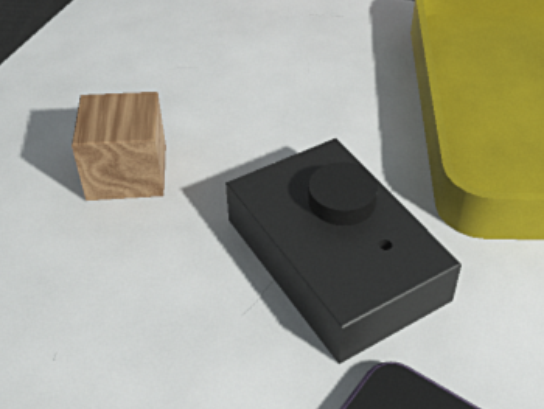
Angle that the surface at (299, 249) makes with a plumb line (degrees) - 90 deg
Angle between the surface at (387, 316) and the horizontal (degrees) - 90 deg
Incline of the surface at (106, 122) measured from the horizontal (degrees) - 0 deg
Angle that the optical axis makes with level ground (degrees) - 46 deg
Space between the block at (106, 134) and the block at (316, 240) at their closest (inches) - 1.2 inches
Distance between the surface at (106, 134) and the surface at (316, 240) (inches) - 3.7 inches
